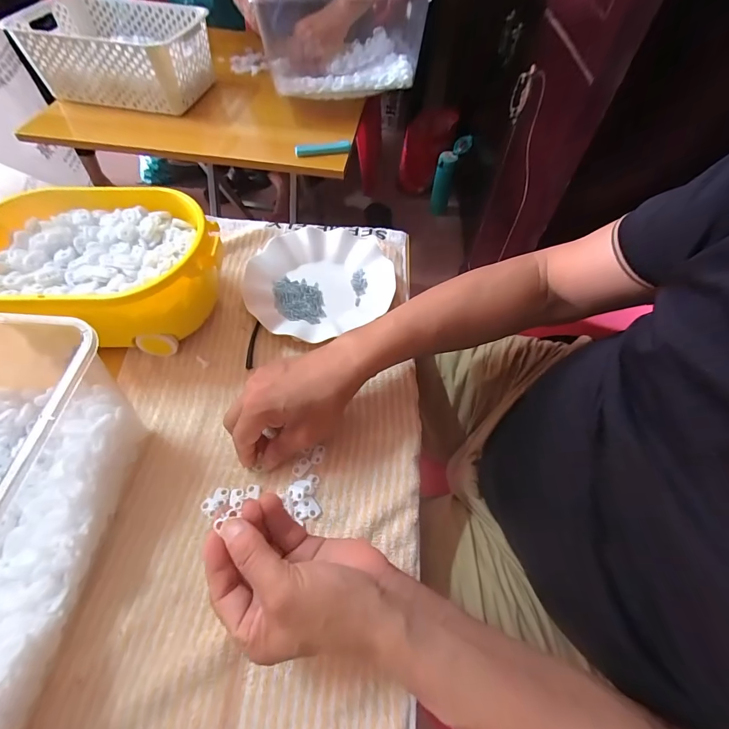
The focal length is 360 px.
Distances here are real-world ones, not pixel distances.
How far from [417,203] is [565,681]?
147.7 centimetres

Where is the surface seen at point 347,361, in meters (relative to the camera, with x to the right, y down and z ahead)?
(-0.014, -0.003, 0.309)

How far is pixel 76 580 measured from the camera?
0.887 ft

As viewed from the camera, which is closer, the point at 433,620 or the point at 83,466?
the point at 433,620

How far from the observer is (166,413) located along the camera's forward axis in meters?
0.371

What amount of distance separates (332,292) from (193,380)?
0.193 metres

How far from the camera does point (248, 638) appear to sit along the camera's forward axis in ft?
0.735

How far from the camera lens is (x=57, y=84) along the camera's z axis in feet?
2.252

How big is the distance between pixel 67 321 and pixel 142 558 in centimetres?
20.1

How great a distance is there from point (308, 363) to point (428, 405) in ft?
0.796

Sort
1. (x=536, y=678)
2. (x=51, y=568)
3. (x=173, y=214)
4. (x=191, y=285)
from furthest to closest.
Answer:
(x=173, y=214)
(x=191, y=285)
(x=51, y=568)
(x=536, y=678)

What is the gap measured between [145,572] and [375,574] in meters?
0.199

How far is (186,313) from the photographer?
1.250ft

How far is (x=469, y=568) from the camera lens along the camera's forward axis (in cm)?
35.2

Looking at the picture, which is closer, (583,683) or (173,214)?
(583,683)

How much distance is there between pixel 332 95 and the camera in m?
0.682

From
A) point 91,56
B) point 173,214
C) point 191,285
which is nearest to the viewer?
point 191,285

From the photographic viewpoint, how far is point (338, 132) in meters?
0.741

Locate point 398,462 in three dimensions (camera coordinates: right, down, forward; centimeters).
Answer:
(3.3, 9.4, 35.1)

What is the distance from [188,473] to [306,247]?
1.035ft

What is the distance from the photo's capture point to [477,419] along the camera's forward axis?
0.463 m

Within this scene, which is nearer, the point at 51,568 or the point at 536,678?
the point at 536,678

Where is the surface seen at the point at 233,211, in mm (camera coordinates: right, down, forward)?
(-459, -537, 1274)
